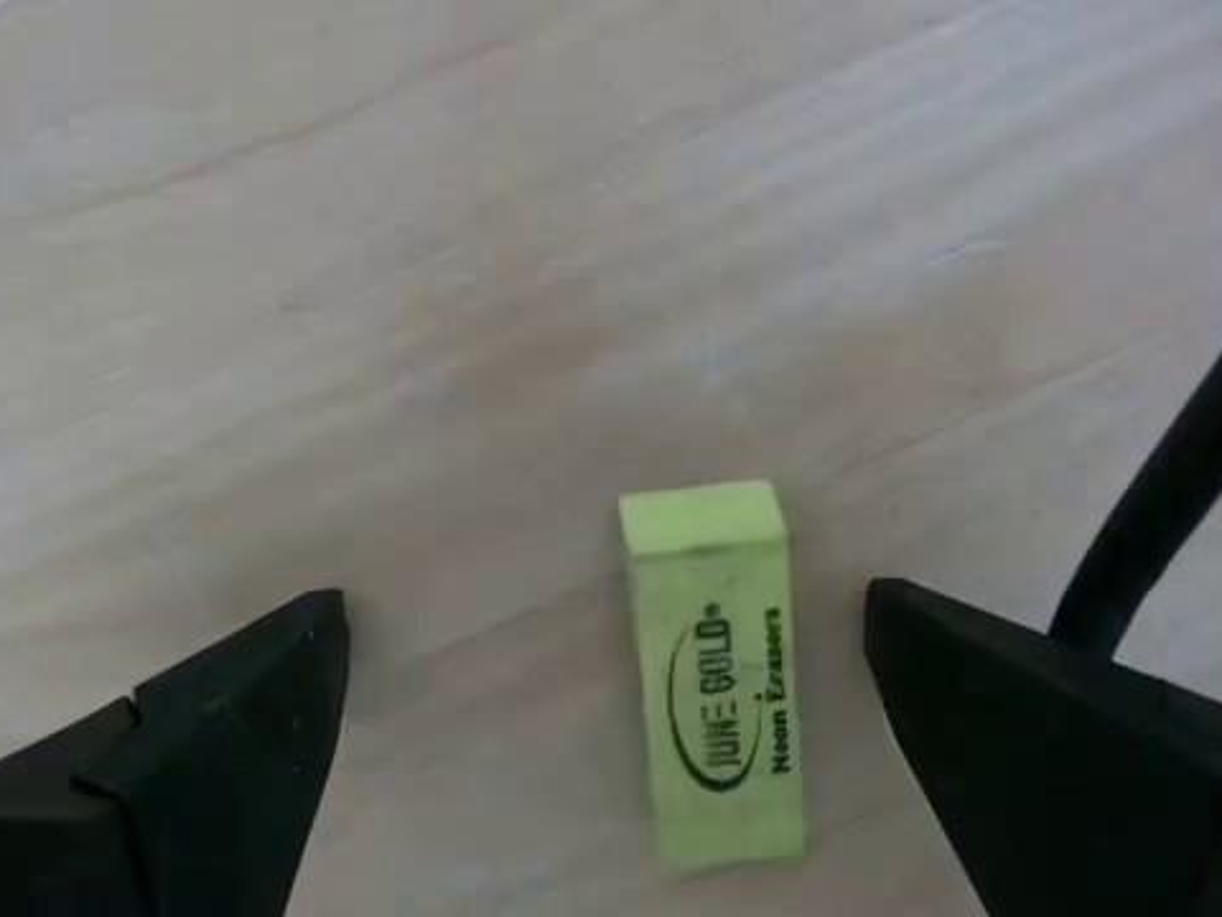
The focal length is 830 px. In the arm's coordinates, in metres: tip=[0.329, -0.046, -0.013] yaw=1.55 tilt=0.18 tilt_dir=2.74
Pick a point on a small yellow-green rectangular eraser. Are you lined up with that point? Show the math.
Small yellow-green rectangular eraser: at (719, 668)
Where the gripper would land: (599, 610)
Error right in the picture ~ 0.015 m
Error up in the picture ~ -0.006 m
Picture right, in the arm's axes = (cos(yaw), sin(yaw)) = (cos(1.55), sin(1.55)) = (0.021, 1.000)
Picture up, in the arm's axes = (-sin(yaw), cos(yaw)) = (-1.000, 0.021)
Move = error right * picture right + error up * picture up = 0.015 * (0.021, 1.000) + (-0.006) * (-1.000, 0.021) = (0.006, 0.015) m
Goal = tip + move = (0.329, -0.046) + (0.006, 0.015) = (0.335, -0.031) m
Length of the move = sqrt(0.006**2 + 0.015**2) = 0.016 m
Lined up (within 0.02 m)? 0.016 < 0.02, so yes
